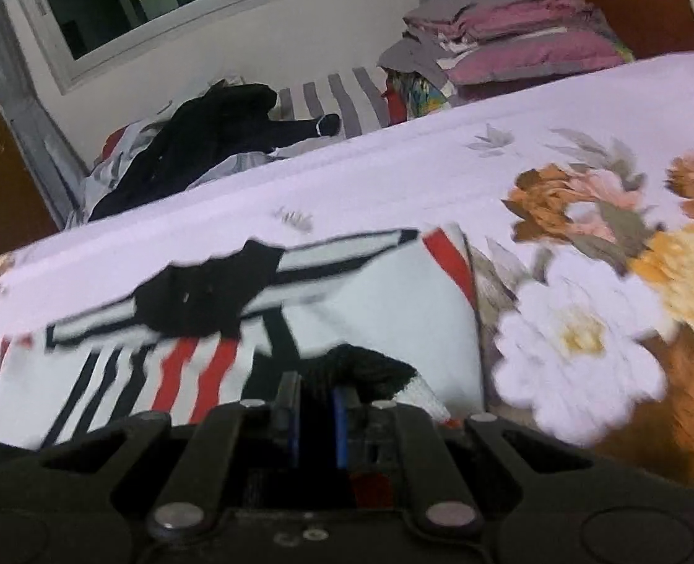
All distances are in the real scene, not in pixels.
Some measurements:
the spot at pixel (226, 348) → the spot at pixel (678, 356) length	13 inches
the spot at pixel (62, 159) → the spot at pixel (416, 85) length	62 inches
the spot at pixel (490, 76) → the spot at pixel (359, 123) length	20 inches
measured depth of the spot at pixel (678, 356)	9 inches
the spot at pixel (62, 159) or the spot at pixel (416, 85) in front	the spot at pixel (416, 85)
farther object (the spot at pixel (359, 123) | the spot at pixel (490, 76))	the spot at pixel (359, 123)
